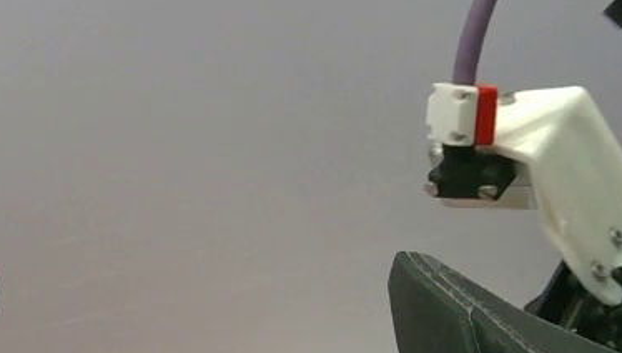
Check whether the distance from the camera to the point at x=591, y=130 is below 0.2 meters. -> no
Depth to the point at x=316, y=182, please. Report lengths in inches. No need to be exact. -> Looks like 27 inches.
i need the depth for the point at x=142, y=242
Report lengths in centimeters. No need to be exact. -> Depth: 64 centimeters.
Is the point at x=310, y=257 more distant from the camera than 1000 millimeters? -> no
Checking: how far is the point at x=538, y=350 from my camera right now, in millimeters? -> Looks like 96 millimeters.
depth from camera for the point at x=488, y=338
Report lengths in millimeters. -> 102 millimeters.
